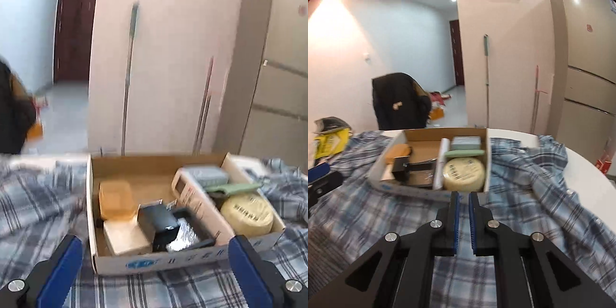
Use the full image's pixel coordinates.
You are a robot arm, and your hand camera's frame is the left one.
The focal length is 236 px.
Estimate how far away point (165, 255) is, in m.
0.224
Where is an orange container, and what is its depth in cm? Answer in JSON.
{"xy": [116, 200], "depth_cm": 27.4}
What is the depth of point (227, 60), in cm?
142.2
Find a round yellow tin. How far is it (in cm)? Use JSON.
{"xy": [248, 217], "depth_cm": 26.7}
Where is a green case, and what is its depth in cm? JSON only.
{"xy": [229, 188], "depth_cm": 29.4}
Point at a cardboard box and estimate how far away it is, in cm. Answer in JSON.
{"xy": [187, 259], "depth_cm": 24.0}
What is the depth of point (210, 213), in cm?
28.7
